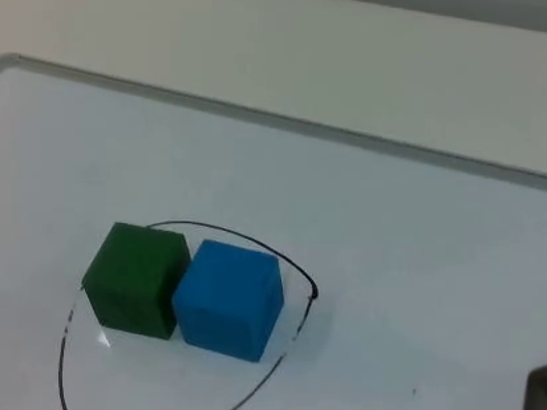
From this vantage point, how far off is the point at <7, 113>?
27.1 inches from the camera.

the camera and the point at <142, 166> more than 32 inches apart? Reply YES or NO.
NO

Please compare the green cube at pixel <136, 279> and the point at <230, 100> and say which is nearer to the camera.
I'd say the green cube at pixel <136, 279>.

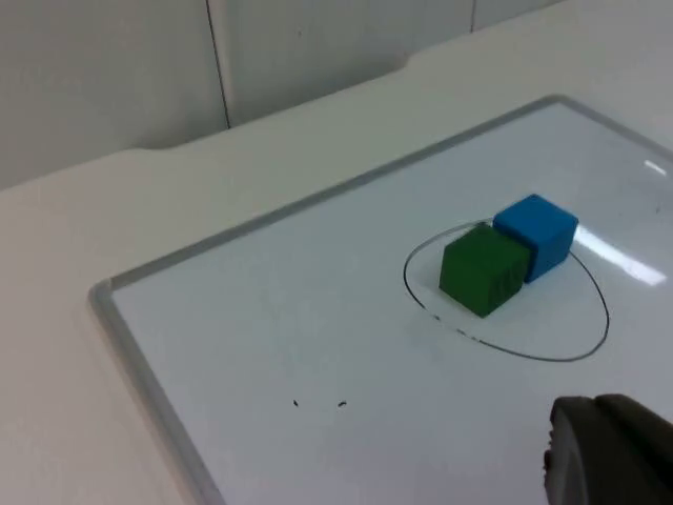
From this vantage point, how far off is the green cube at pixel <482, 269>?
19.6 inches from the camera.

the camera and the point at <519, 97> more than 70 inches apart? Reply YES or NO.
NO

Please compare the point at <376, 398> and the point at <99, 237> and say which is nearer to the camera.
I'd say the point at <376, 398>.

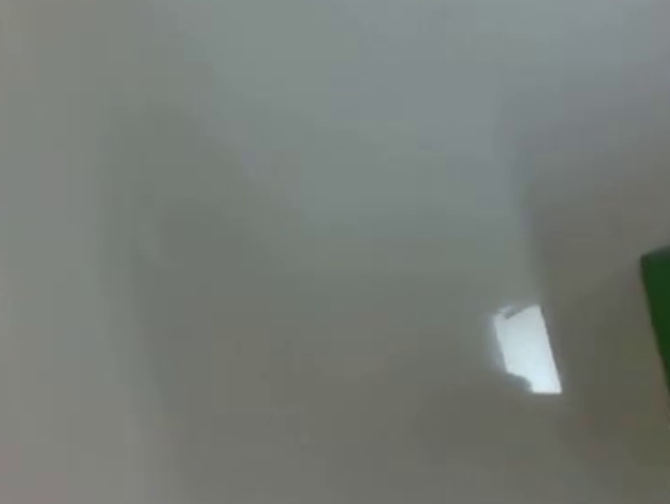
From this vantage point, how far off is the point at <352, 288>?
5.7 inches from the camera.

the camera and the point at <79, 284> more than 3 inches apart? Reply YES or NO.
YES

